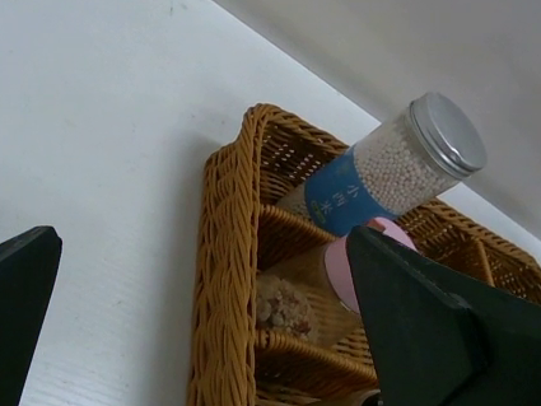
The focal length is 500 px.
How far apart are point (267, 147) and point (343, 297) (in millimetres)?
160

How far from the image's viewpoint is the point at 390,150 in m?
0.318

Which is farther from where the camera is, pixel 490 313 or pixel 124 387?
pixel 124 387

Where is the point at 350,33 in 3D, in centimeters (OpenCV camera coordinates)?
(9.4, -20.0, 58.9)

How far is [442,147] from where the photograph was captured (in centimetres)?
30.2

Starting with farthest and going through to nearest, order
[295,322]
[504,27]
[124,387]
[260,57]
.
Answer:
[504,27]
[260,57]
[295,322]
[124,387]

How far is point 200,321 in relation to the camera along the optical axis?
30.5 centimetres

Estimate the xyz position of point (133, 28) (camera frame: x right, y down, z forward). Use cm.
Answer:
(-12.0, -15.3, 41.8)

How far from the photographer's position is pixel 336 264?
0.280 m

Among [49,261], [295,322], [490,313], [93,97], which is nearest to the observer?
[490,313]

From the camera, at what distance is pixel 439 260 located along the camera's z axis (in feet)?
1.687

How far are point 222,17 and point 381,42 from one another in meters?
0.196

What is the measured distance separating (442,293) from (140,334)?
0.227 meters

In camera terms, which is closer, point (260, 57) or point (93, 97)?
point (93, 97)

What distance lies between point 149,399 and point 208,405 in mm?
34

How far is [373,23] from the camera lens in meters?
0.576

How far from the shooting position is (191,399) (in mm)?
274

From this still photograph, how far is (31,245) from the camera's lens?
0.410ft

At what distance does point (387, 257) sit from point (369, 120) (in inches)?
20.53

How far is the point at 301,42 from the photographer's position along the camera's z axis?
60.1 centimetres

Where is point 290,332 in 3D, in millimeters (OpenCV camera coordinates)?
(11, 77, 301)

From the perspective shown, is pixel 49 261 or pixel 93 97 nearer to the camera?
pixel 49 261

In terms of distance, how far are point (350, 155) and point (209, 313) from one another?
0.142 m
